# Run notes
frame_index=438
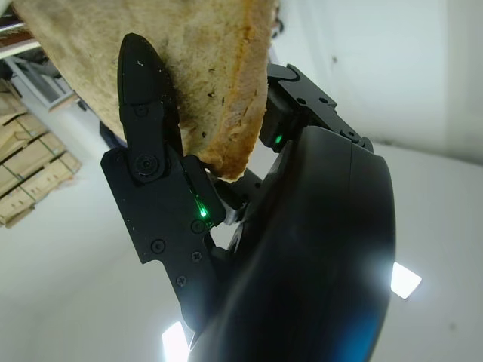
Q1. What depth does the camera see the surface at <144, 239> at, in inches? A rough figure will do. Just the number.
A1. 3

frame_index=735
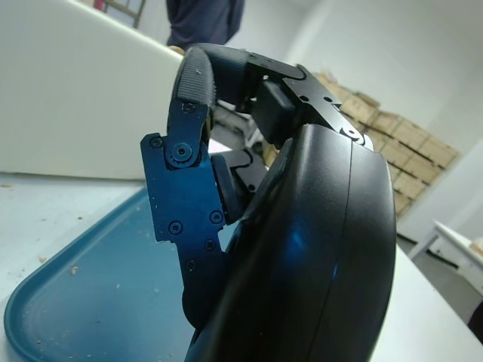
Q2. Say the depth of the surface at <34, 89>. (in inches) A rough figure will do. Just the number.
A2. 7

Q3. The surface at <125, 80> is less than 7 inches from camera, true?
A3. no

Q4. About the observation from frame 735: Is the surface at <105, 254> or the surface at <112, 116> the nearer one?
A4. surface at <105, 254>

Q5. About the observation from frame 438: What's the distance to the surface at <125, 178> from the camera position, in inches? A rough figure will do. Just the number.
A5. 3

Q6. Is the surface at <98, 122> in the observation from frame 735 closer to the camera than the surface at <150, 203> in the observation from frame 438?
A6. no

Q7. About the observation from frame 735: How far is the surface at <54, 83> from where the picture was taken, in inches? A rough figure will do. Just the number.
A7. 8

